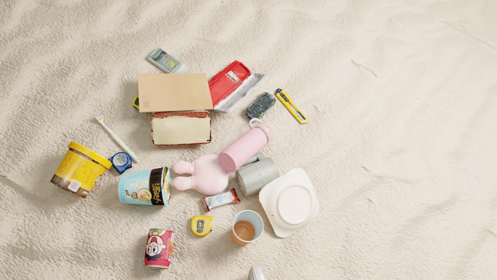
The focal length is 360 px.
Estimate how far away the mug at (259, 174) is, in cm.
102.0
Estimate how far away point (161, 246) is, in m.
0.86
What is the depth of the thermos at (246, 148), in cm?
103.1
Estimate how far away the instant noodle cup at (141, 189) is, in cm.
94.3
